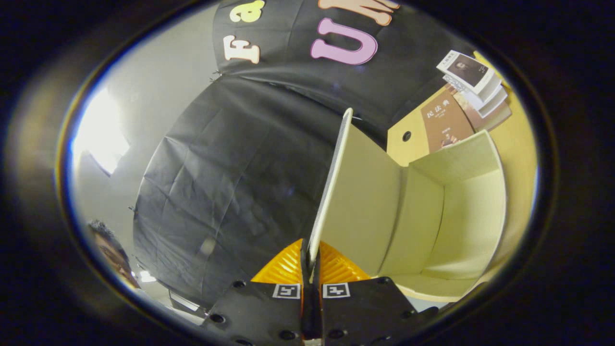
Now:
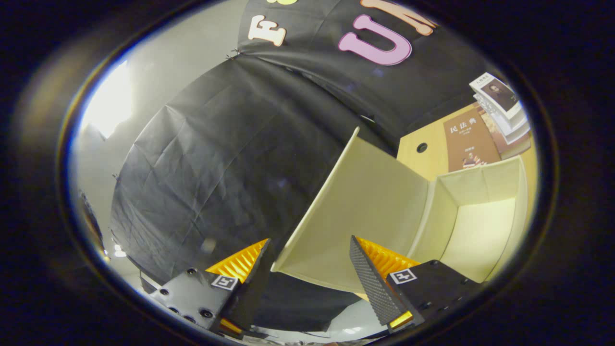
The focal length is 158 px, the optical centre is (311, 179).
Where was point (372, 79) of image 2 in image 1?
[349, 81]
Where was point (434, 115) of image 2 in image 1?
[414, 102]
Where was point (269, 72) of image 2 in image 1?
[254, 91]
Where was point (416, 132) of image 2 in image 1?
[400, 122]
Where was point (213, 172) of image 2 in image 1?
[224, 192]
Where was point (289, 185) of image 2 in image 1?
[294, 192]
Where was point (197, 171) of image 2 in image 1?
[210, 193]
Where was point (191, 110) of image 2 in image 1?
[192, 138]
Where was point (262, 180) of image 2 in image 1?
[269, 191]
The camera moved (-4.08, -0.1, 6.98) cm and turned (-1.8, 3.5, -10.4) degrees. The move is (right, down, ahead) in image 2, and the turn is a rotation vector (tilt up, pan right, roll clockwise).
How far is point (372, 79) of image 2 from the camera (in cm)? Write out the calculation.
Same point in image 1: (349, 81)
Lens distortion: too large to triangulate
Depth by eye ≈ 60.4 cm
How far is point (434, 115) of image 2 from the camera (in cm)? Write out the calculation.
Same point in image 1: (414, 102)
Lens distortion: too large to triangulate
Depth by eye ≈ 56.9 cm
